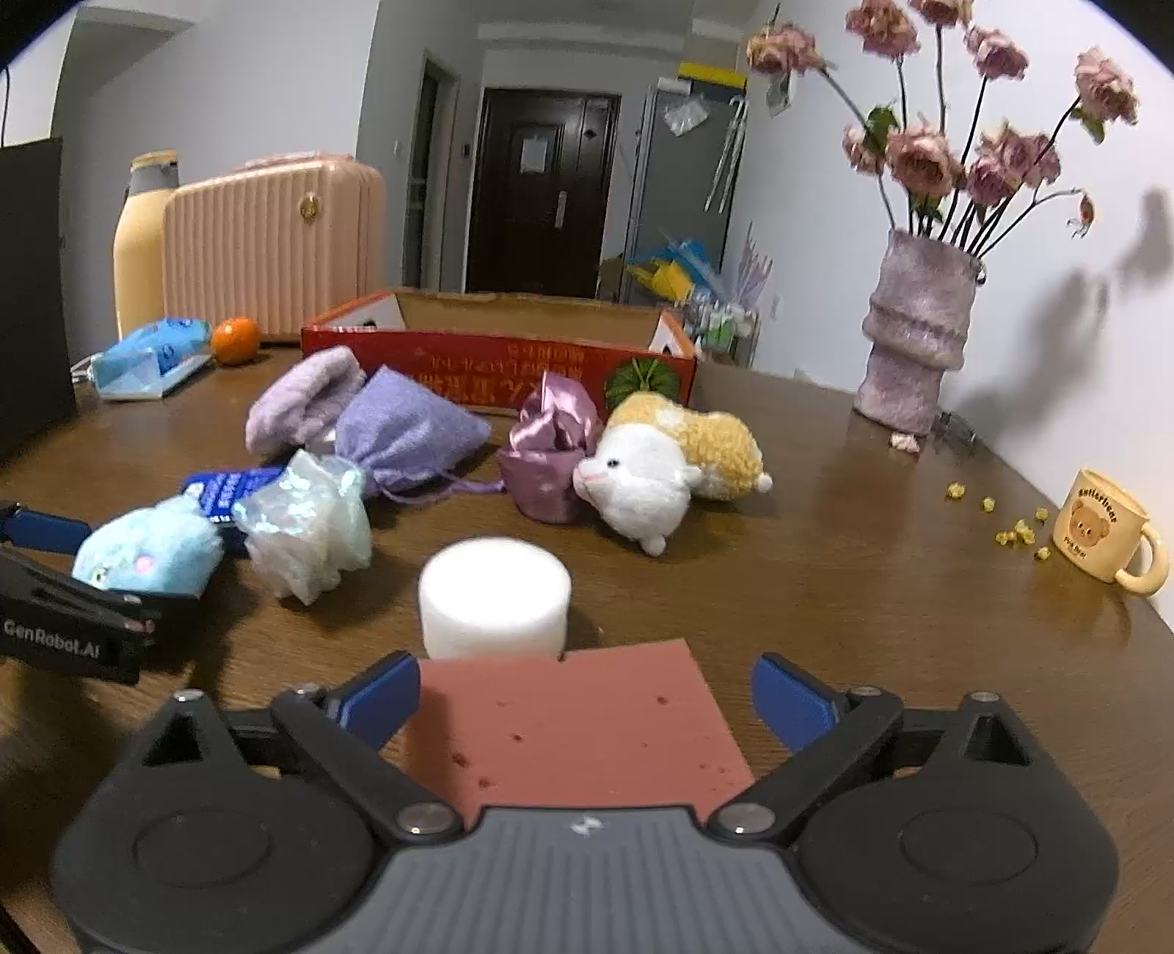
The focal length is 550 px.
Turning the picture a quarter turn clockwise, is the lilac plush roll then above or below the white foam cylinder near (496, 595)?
above

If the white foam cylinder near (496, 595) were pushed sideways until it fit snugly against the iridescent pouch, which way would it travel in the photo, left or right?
left

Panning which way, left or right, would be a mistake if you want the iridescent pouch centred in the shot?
right

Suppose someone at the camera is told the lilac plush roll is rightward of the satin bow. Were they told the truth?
no

